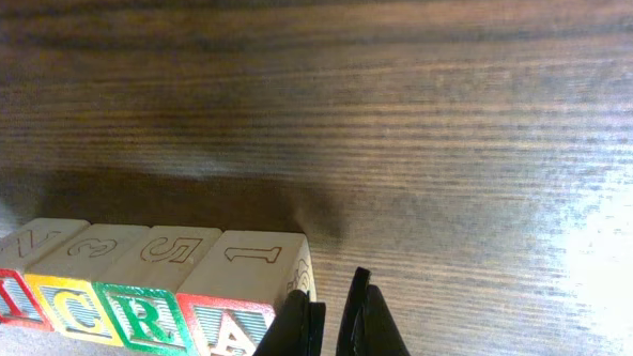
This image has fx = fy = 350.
[request] Quick check: how far is point (267, 173) from point (101, 29)?
Options: 3.8cm | 6.3cm
[reply] 6.3cm
[request] hey which is further back, point (267, 173) or point (44, 150)
Options: point (267, 173) | point (44, 150)
[reply] point (44, 150)
[request] Camera distance of point (116, 45)?
Options: 4.9cm | 20.1cm | 9.9cm
[reply] 9.9cm
[request] How far are point (620, 146) and point (34, 73) from each other?
Options: 16.6cm | 64.6cm | 32.8cm | 8.4cm
[reply] 16.6cm
